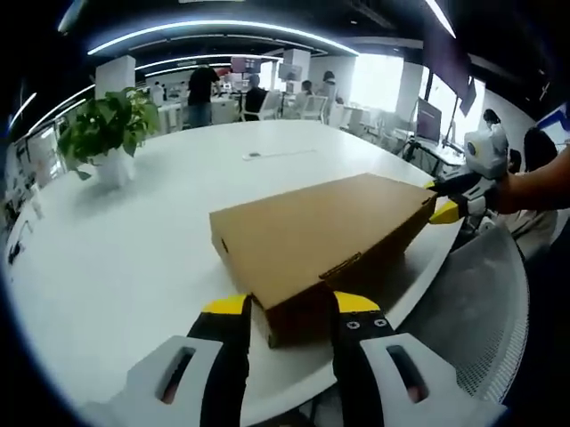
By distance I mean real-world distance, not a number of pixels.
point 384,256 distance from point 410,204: 86 mm.
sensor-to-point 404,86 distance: 3455 mm.
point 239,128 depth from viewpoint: 916 mm.
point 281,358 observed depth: 165 mm.
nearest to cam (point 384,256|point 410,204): Point 384,256.
